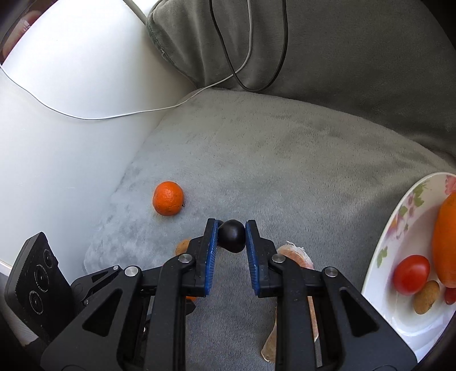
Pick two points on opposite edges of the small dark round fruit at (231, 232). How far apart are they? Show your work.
True size ≈ 2.4 cm
Endpoints: (230, 252), (232, 219)
Size in pixels = sqrt((232 - 230)^2 + (252 - 219)^2) = 33 px
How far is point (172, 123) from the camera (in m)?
0.298
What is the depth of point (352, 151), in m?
0.138
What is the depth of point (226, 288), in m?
0.138
